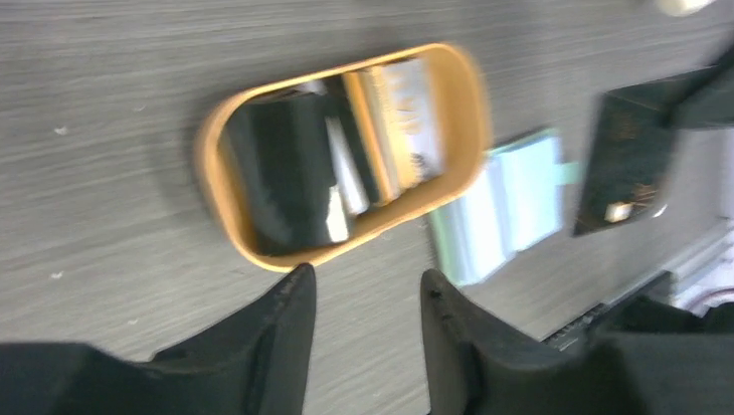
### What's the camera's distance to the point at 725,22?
56.8 centimeters

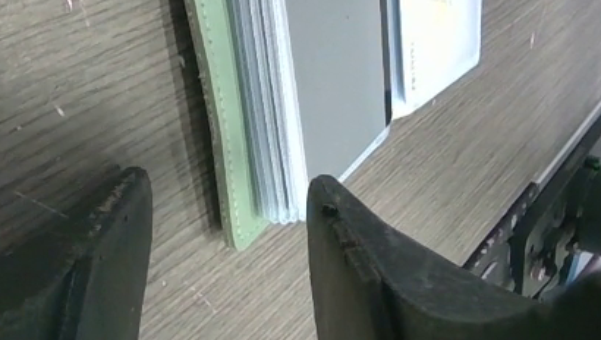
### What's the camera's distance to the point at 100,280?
9.3 centimeters

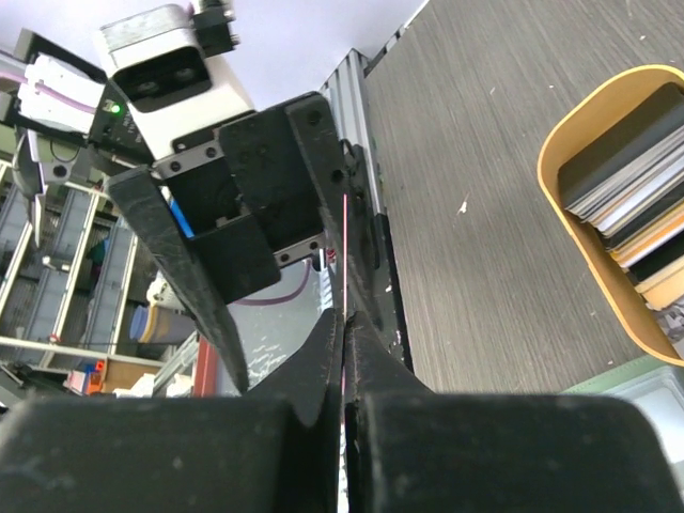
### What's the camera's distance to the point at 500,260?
38.7 centimeters

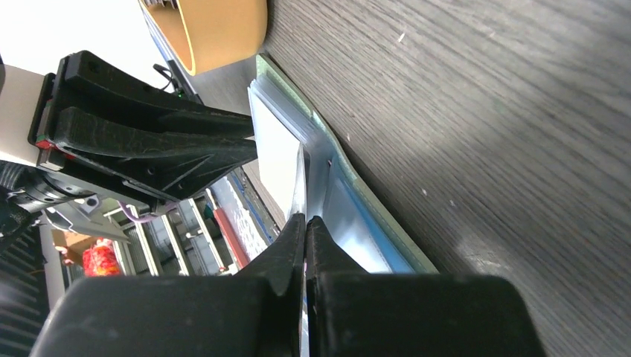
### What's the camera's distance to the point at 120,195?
21.5 centimeters

